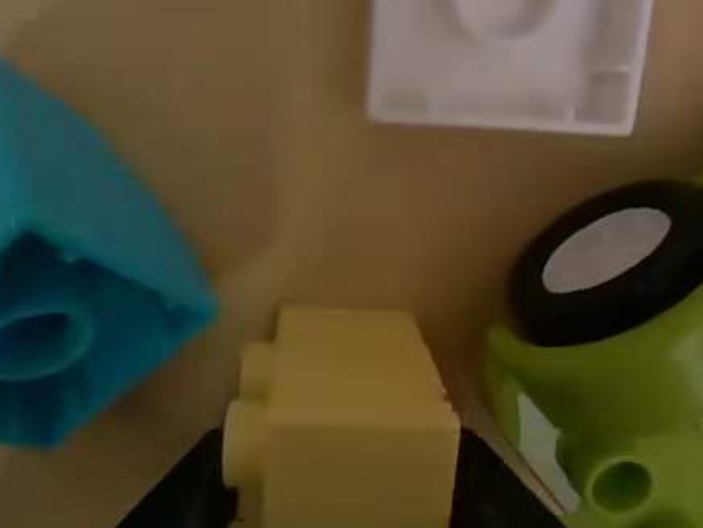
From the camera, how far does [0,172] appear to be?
64 mm

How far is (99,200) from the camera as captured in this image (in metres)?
0.075

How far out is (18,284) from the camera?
7.1cm

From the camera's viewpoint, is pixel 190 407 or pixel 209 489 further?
pixel 190 407

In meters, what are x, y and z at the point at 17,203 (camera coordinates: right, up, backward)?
(-0.033, 0.006, -0.061)

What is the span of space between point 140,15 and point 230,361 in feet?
0.169

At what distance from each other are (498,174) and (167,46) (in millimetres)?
49

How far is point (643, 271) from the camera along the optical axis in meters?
0.074

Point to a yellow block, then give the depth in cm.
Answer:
[358, 465], 6.5 cm

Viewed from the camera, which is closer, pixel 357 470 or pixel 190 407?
pixel 357 470

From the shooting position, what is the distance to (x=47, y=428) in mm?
83

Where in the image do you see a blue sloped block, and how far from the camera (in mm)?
(63, 198), 68 mm

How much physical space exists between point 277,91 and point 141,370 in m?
0.041

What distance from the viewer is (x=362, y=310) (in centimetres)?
9.6

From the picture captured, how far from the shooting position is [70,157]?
2.97 inches

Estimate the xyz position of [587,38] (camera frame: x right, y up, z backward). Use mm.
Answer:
(29, 28, -76)

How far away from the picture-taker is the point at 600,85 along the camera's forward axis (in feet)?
0.253

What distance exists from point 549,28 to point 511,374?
4.4 cm
